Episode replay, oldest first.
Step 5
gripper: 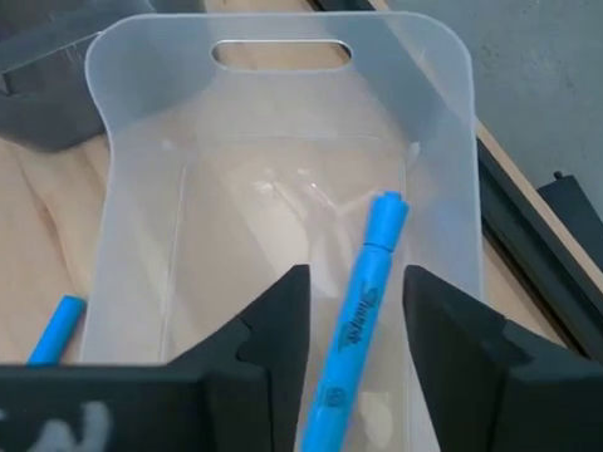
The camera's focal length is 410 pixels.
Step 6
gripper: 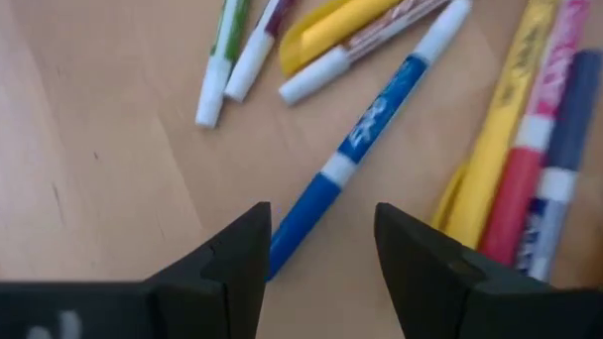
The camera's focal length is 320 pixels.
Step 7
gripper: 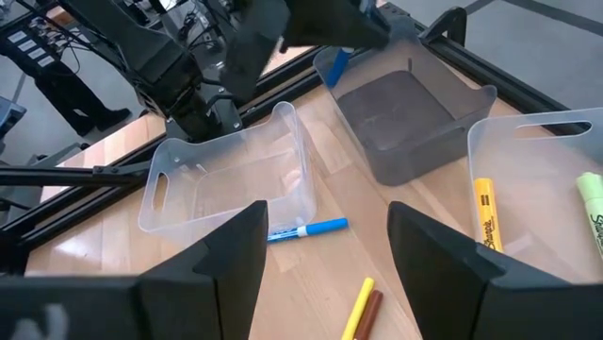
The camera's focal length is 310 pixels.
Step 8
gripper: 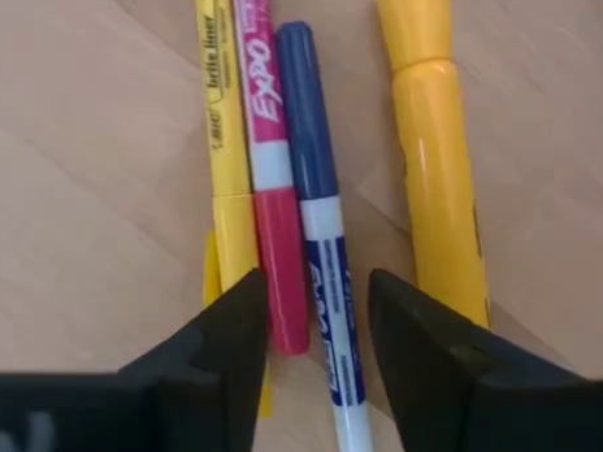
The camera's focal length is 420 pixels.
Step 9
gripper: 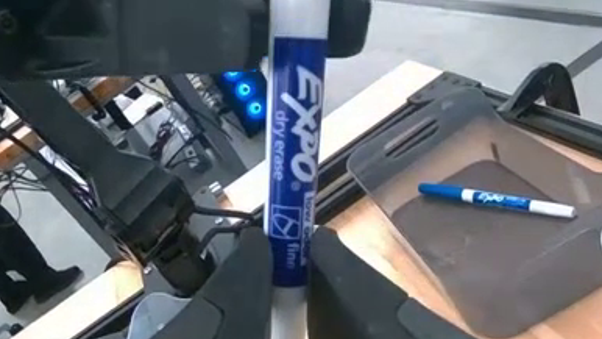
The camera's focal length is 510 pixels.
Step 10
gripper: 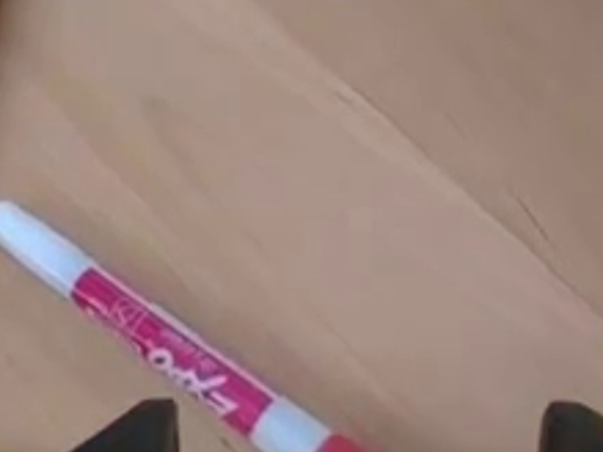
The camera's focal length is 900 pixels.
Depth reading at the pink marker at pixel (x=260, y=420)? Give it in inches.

About 6.5 inches

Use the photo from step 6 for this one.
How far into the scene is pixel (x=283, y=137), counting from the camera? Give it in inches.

About 5.4 inches

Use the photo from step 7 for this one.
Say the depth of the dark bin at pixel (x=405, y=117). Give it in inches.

About 16.0 inches

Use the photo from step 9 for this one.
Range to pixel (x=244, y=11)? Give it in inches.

About 3.5 inches

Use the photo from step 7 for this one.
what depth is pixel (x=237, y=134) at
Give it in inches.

About 18.0 inches

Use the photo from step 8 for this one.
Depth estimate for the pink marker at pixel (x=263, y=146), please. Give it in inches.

About 4.4 inches

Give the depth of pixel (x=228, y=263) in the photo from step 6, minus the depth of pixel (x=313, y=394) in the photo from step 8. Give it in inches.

-2.6 inches

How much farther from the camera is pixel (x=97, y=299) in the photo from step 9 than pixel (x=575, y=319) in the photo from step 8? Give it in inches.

20.1 inches

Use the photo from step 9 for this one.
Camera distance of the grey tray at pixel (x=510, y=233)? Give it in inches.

About 17.4 inches

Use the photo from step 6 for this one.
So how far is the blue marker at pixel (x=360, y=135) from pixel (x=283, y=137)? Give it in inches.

About 1.3 inches

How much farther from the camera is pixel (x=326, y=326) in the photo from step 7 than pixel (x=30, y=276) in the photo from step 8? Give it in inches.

6.7 inches

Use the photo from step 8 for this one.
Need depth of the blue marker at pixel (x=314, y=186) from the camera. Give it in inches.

About 4.5 inches

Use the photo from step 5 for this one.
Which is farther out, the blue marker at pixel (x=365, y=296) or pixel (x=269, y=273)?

Pixel (x=269, y=273)

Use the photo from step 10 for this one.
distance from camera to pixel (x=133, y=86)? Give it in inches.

About 7.8 inches

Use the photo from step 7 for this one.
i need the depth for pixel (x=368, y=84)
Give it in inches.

About 18.2 inches

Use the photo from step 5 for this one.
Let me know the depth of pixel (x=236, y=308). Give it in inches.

About 8.2 inches

